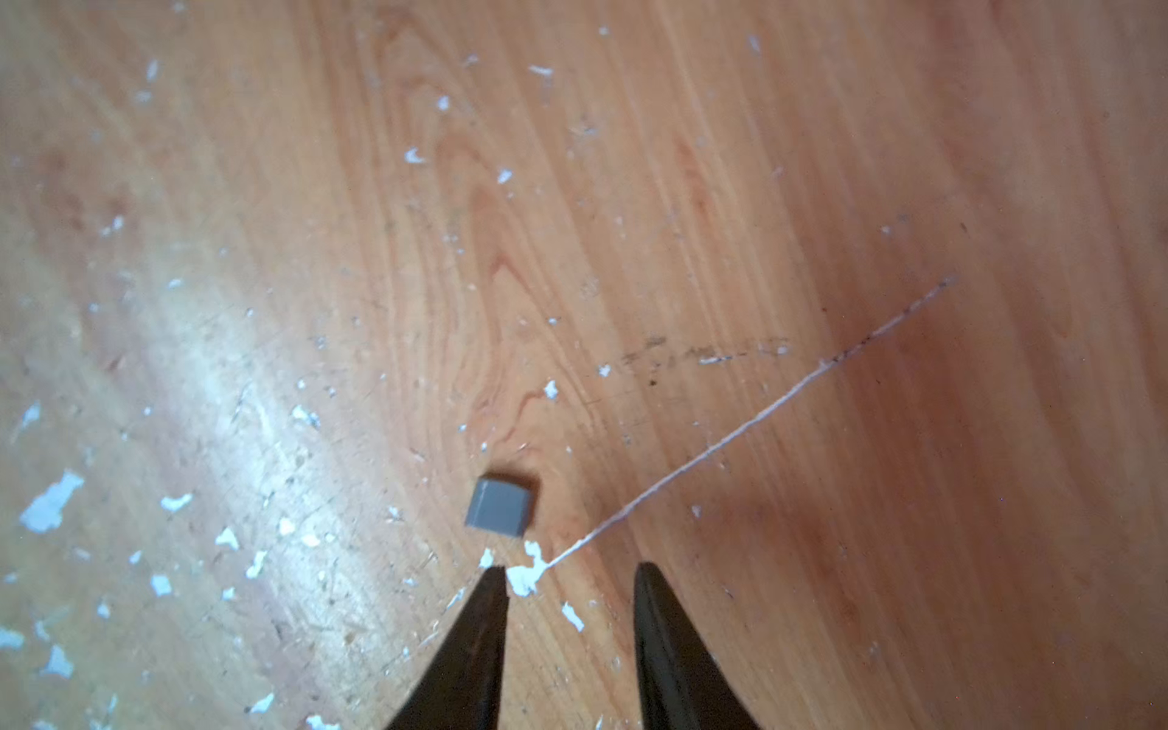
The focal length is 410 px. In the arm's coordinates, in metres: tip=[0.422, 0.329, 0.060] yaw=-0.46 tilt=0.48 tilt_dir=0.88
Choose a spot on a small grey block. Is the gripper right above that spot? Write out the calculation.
Small grey block: pixel (500, 503)
Going straight down, the gripper lands at: (560, 520)
Error right in the image ≈ -0.020 m
Error up in the image ≈ 0.007 m
Image right, in the arm's axes = (cos(yaw), sin(yaw)) = (cos(-0.46), sin(-0.46)) = (0.896, -0.444)
Image up, in the arm's axes = (-sin(yaw), cos(yaw)) = (0.444, 0.896)
Move = error right · image right + error up · image up = -0.020 · (0.896, -0.444) + 0.007 · (0.444, 0.896) = (-0.015, 0.015) m
New position = tip + move = (0.422, 0.329) + (-0.015, 0.015) = (0.407, 0.344) m
Length of the move = √((-0.015)² + 0.015²) = 0.021 m
Lined up (within 0.02 m)? 0.021 ≥ 0.02, so no
